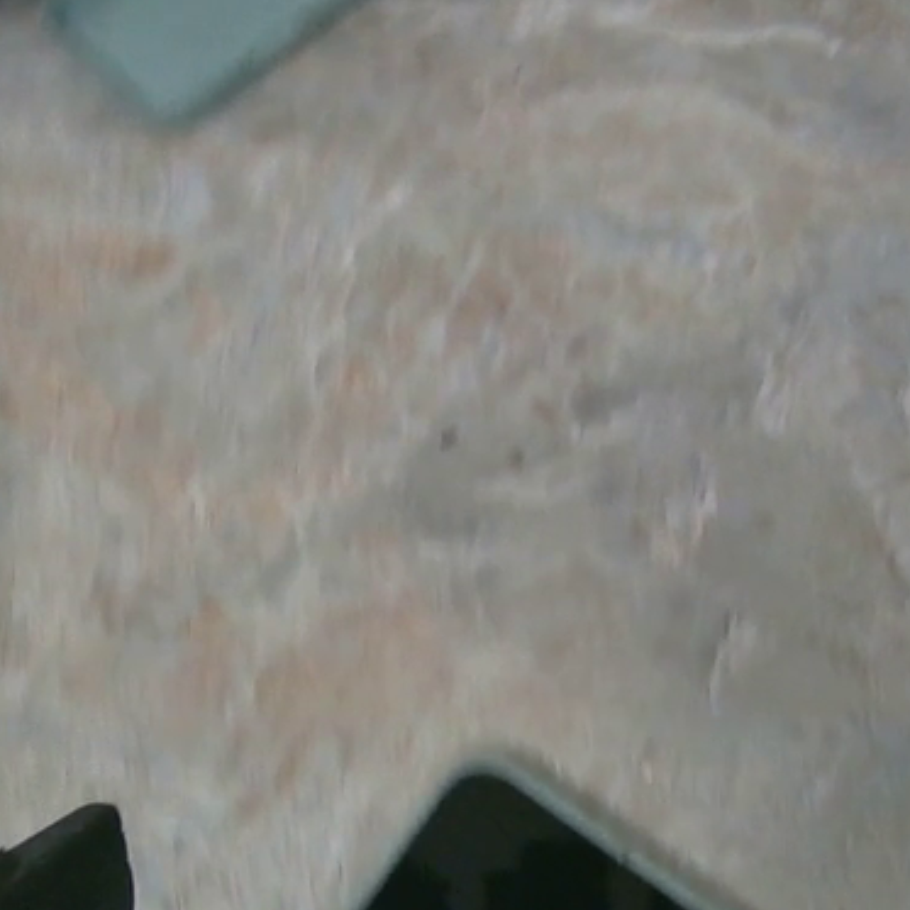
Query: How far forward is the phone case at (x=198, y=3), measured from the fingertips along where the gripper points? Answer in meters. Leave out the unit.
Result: 0.309
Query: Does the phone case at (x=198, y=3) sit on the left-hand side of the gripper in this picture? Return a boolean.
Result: True
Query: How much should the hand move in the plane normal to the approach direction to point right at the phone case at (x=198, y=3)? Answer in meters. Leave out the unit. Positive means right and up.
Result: [-0.122, 0.085]
